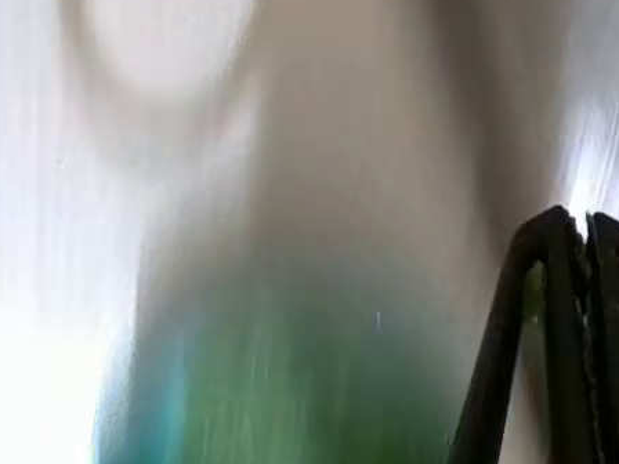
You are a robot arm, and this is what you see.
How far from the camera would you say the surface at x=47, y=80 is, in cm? Around 27.7 cm.
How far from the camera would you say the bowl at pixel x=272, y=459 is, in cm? Around 29.7 cm.
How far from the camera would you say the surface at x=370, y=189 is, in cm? Around 27.2 cm.
